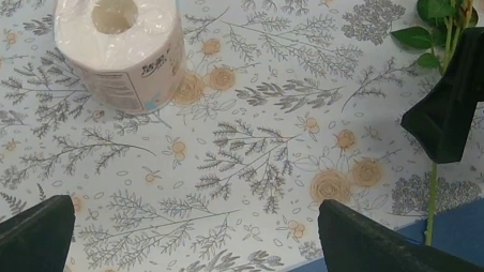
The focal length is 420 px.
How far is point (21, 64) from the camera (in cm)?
46.2
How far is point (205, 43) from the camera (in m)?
0.46
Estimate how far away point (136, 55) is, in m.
0.34
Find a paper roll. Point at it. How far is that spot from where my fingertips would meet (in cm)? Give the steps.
Where the fingertips would meet: pixel (194, 207), depth: about 14.9 cm
Paper roll: pixel (117, 18), depth: about 35.8 cm
Forward = object depth - fingertip depth = 35.8 - 14.9 = 20.9 cm
Right of the fingertips: about -6.8 cm
Down from the fingertips: about -13.6 cm
Distance = sqrt(forward^2 + right^2 + down^2) = sqrt(20.9^2 + (-6.8)^2 + (-13.6)^2) = 25.8 cm
